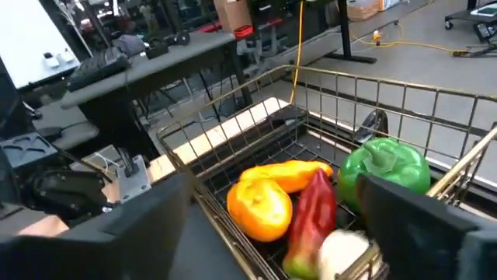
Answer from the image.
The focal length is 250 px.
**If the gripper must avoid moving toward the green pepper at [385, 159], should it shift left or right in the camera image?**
Left.

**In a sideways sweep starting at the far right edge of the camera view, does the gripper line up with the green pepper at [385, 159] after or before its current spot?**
Before.

